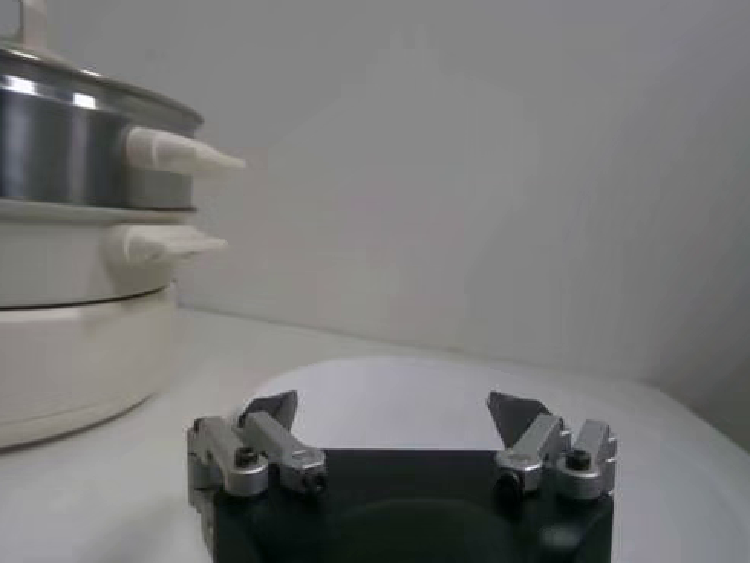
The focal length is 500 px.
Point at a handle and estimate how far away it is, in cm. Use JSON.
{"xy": [159, 152], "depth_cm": 30.0}
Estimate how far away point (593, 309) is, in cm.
63.1
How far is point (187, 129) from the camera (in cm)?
34.9
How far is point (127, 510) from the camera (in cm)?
26.2
